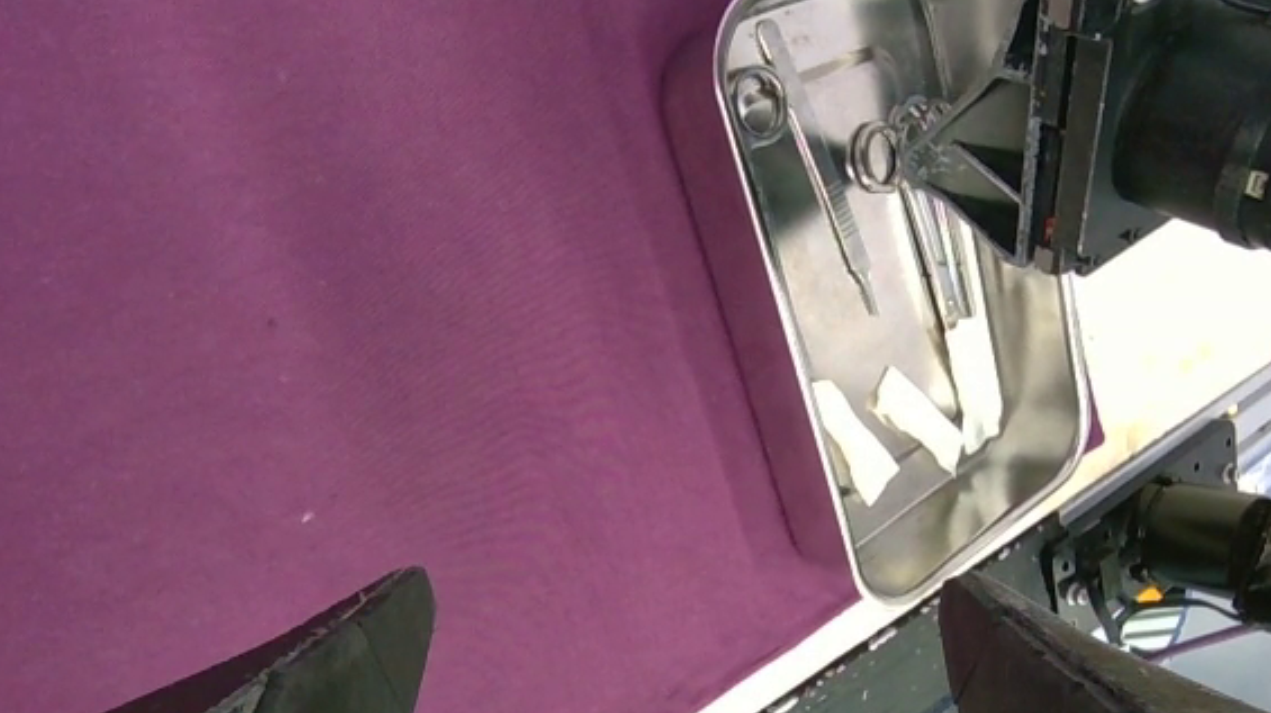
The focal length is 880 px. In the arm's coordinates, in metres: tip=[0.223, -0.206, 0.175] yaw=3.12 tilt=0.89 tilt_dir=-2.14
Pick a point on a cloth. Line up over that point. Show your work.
Cloth: pixel (334, 300)
Where the gripper would land: (419, 480)
Offset right in the picture ≈ -0.025 m
Offset up in the picture ≈ 0.057 m
Picture right, in the arm's axes = (cos(yaw), sin(yaw)) = (cos(3.12), sin(3.12)) = (-1.000, 0.022)
Picture up, in the arm's axes = (-sin(yaw), cos(yaw)) = (-0.022, -1.000)
Move = offset right · picture right + offset up · picture up = -0.025 · (-1.000, 0.022) + 0.057 · (-0.022, -1.000) = (0.024, -0.058) m
New position = tip + move = (0.223, -0.206) + (0.024, -0.058) = (0.247, -0.264) m
Distance to move = √(0.024² + (-0.058)²) = 0.063 m
Already lined up (within 0.02 m)? 0.063 ≥ 0.02, so no
